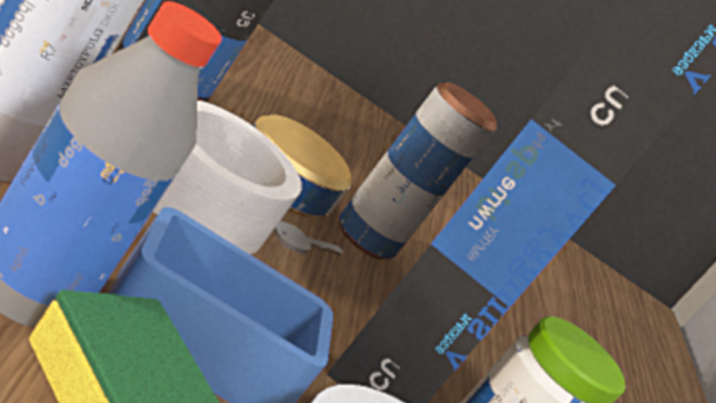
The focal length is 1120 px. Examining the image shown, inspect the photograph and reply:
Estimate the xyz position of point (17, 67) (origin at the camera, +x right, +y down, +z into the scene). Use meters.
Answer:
(-0.178, -0.070, 0.578)

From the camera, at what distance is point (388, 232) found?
823mm

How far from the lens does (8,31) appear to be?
572mm

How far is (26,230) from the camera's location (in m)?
0.508

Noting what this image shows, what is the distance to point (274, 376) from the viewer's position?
57.0 centimetres

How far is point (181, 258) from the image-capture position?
616mm

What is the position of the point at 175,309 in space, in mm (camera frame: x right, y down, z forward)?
(-91, 54, 557)

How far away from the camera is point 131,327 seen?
0.517 metres

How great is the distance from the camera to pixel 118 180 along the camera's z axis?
19.47 inches

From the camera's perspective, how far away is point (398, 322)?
63.8cm

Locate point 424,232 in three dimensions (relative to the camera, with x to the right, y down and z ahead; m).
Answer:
(0.056, 0.026, 0.944)

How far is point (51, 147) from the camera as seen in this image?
0.499 m
